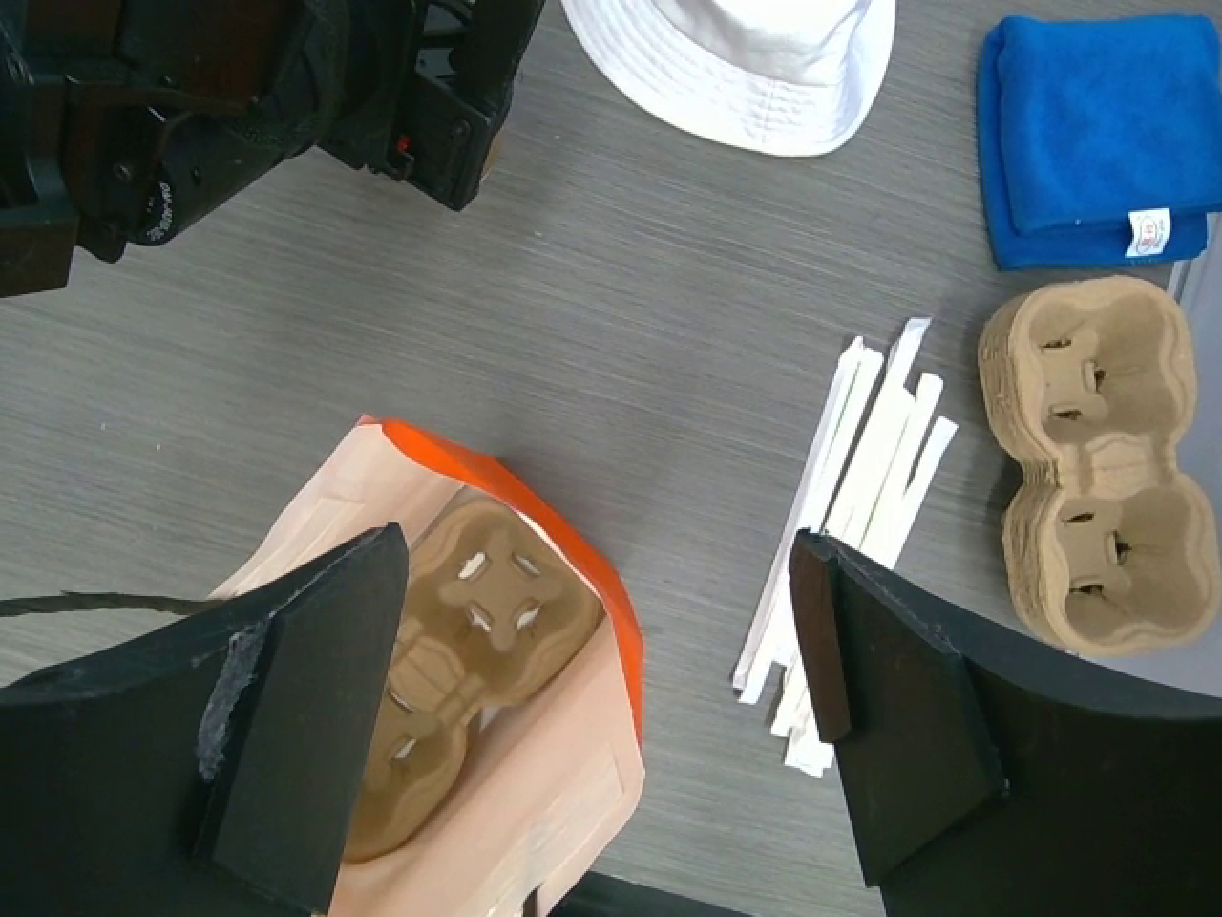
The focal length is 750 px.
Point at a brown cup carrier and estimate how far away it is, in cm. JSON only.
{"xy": [1110, 539], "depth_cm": 45.8}
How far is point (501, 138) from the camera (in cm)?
47.2
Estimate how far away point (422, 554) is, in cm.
43.1
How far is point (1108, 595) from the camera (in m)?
0.45
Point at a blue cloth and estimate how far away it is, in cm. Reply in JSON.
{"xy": [1100, 113], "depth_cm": 47.2}
